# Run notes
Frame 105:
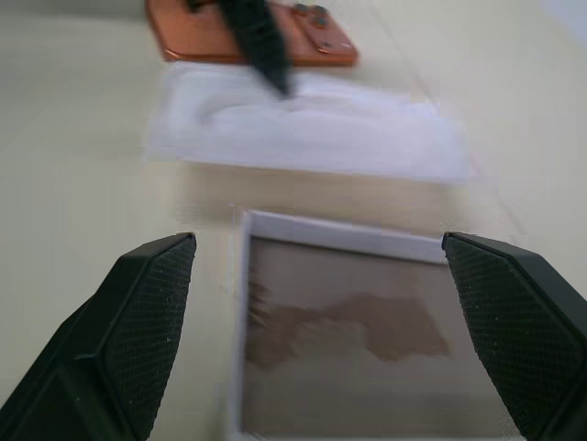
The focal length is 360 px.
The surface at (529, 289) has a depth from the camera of 2.6 in.
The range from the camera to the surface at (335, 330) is 6.6 in.
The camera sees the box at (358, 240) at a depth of 7.8 in.
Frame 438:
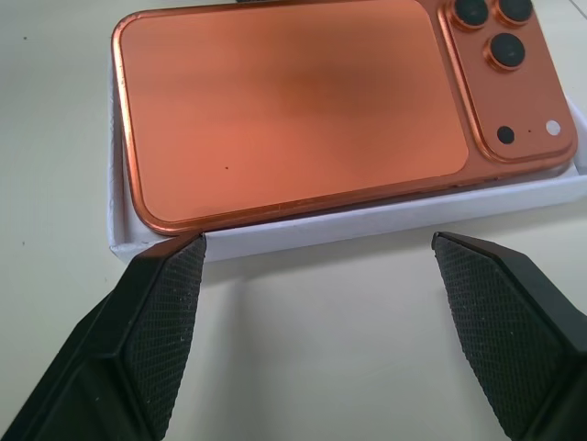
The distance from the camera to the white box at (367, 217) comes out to 4.5 in.
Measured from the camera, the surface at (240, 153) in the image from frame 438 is 4.4 in away.
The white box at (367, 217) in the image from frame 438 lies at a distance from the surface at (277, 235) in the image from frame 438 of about 1.1 in.
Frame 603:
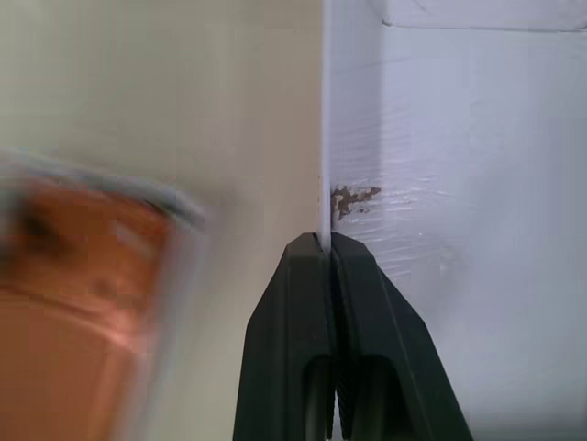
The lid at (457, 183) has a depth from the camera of 5.0 in.
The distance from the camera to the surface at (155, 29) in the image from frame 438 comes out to 4.7 in.
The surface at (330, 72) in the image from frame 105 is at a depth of 11.8 in.
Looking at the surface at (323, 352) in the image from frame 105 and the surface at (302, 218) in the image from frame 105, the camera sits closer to the surface at (323, 352) in the image from frame 105.
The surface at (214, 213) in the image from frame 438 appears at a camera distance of 4.2 in.
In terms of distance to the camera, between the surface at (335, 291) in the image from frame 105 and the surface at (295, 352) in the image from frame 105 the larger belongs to the surface at (335, 291) in the image from frame 105.
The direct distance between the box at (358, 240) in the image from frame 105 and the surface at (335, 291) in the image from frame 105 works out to 1.4 in.
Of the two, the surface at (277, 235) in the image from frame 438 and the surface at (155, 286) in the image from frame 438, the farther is the surface at (277, 235) in the image from frame 438.
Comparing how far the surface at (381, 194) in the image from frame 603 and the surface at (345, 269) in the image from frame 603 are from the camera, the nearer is the surface at (345, 269) in the image from frame 603.
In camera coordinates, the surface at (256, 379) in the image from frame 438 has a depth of 4.3 in.
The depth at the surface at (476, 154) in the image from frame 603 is 5.0 in.
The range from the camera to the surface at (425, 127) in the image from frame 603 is 5.1 in.
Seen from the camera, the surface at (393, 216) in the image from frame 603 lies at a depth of 4.7 in.
